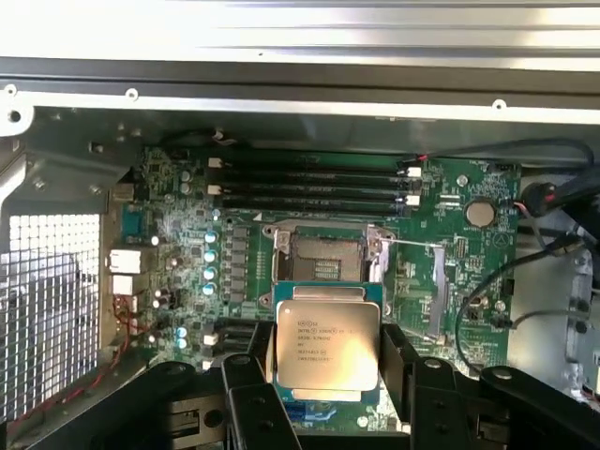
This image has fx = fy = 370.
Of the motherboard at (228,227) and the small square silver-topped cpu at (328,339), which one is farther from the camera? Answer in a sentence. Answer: Looking at the small square silver-topped cpu at (328,339) and the motherboard at (228,227), the one further back is the motherboard.
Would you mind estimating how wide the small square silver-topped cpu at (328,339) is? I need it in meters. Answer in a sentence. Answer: A grasp on the small square silver-topped cpu at (328,339) requires a jaw opening of about 0.038 meters.
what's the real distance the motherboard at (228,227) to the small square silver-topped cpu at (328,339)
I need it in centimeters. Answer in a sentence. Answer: A string stretched from the motherboard at (228,227) to the small square silver-topped cpu at (328,339) would measure 17.7 centimeters.
